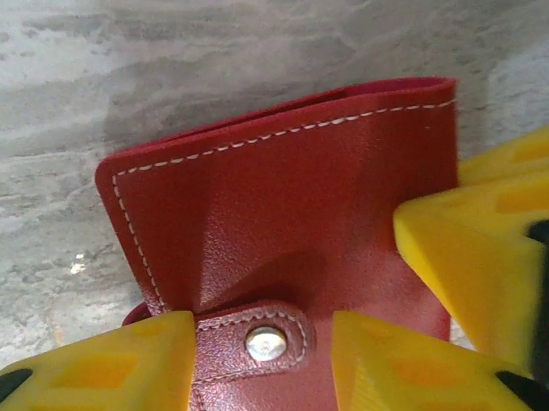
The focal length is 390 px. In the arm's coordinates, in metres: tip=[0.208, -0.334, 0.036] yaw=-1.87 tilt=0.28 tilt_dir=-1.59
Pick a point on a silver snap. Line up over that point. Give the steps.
Silver snap: pixel (266, 344)
Spot straight below the gripper: (262, 333)
Offset right in the picture ≈ 0.001 m
Offset up in the picture ≈ -0.003 m
Picture right, in the arm's axes = (cos(yaw), sin(yaw)) = (cos(-1.87), sin(-1.87)) = (-0.295, -0.956)
Picture up, in the arm's axes = (-sin(yaw), cos(yaw)) = (0.956, -0.295)
Move = offset right × picture right + offset up × picture up = 0.001 × (-0.295, -0.956) + (-0.003) × (0.956, -0.295) = (-0.003, 0.000) m
Target = tip + move = (0.208, -0.334) + (-0.003, 0.000) = (0.205, -0.334) m
Distance to move = √((-0.003)² + 0.000²) = 0.003 m
Lined up before the move (within 0.02 m)? 0.003 < 0.02, so yes
